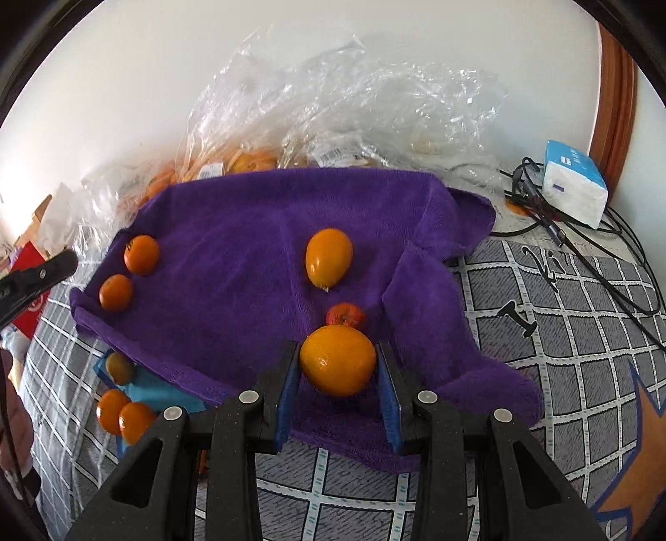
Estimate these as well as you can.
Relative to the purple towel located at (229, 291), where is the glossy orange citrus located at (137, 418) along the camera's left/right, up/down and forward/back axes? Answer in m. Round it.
left 0.04, down 0.08 and back 0.08
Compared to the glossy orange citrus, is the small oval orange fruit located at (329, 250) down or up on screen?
up
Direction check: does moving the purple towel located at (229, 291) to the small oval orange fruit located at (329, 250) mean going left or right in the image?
right
